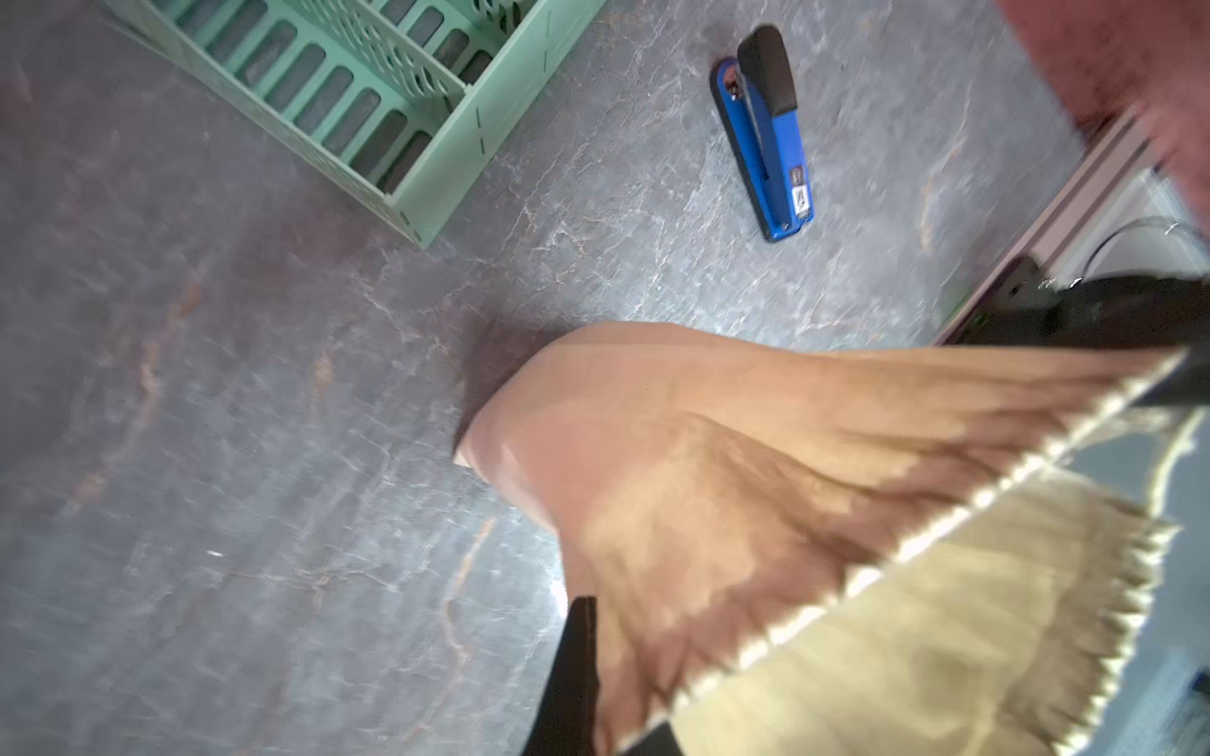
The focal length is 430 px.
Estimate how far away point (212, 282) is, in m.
0.310
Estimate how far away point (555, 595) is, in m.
0.356
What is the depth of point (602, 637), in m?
0.080
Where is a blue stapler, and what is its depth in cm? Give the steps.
Position in the image: (754, 80)
Endpoints: (731, 144), (797, 125)
Size in pixels = √((797 - 731)² + (144 - 125)²) = 69 px
Real size ≈ 5.6 cm
Depth = focal length × real size / size in pixels = 430 × 5.6 / 69 = 34.9 cm
